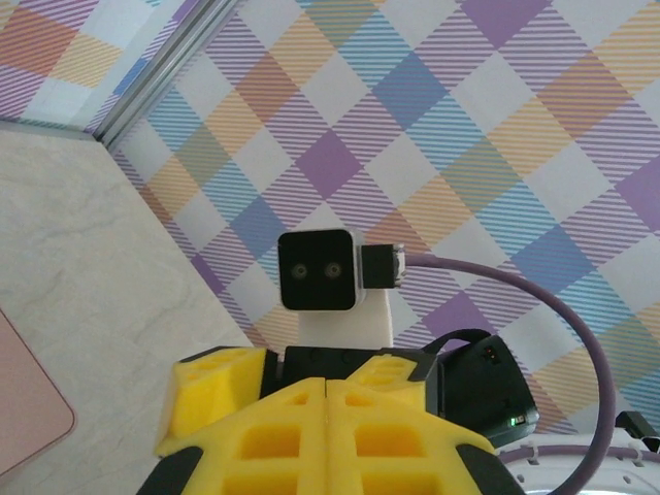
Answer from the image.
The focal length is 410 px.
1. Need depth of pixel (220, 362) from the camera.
About 6.3 inches
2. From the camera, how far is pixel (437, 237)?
About 26.3 inches
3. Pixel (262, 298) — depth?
About 30.4 inches
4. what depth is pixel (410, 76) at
About 25.3 inches
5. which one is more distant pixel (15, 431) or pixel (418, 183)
Pixel (418, 183)
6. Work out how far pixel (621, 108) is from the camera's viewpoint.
About 22.5 inches
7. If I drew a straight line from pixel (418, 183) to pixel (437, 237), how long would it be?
About 3.8 inches
